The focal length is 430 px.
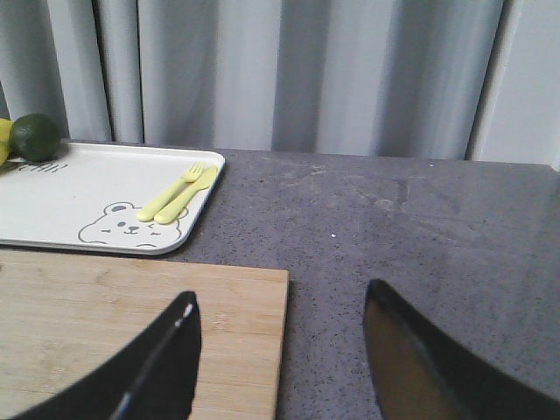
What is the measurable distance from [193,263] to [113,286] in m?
0.075

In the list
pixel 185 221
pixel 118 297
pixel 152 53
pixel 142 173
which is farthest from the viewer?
pixel 152 53

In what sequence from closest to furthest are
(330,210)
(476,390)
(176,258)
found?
(476,390) < (176,258) < (330,210)

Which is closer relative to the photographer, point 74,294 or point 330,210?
point 74,294

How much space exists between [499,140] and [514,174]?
0.061 m

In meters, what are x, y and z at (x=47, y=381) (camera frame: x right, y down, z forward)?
(-0.161, 0.128, 0.305)

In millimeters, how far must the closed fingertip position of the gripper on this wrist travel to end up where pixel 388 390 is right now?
32

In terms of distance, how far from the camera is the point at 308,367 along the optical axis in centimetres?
33.7

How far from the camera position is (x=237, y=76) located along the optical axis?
2.354ft

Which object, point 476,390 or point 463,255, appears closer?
point 476,390

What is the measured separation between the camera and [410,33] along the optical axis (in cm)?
64.8

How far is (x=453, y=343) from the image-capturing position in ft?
0.268

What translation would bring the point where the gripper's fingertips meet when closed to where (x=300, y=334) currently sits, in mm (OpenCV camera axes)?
(17, 83, 251)

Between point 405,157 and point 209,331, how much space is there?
506 millimetres

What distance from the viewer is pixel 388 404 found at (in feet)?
0.318

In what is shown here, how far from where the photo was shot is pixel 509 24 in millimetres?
616

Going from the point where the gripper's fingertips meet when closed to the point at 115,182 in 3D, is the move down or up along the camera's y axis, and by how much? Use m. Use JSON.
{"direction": "up", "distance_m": 0.056}

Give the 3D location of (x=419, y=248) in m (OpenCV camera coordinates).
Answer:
(0.161, 0.054, 0.488)

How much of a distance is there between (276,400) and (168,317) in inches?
9.65

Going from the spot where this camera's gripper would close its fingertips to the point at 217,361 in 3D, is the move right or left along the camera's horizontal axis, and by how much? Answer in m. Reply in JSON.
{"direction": "left", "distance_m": 0.048}

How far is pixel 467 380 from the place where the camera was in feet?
0.225

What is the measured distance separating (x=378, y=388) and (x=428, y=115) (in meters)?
0.665

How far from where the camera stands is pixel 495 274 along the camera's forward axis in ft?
1.471

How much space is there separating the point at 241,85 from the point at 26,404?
1.816 ft

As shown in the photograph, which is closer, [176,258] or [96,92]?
[176,258]

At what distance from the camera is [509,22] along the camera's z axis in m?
0.615

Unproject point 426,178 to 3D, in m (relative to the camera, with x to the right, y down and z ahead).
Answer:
(0.223, -0.033, 0.647)
